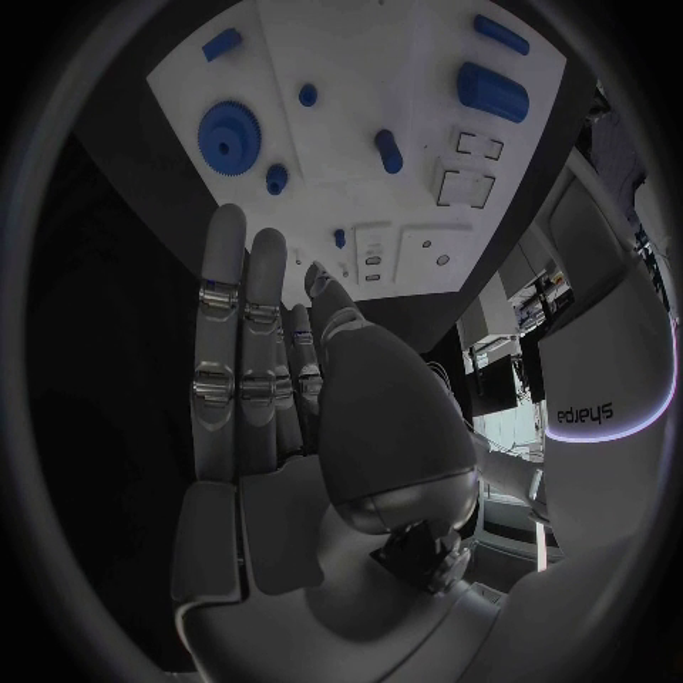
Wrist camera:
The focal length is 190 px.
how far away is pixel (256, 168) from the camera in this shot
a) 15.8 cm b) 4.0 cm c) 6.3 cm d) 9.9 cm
a
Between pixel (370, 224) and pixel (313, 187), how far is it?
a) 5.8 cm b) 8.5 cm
b
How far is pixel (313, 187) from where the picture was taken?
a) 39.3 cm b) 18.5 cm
b
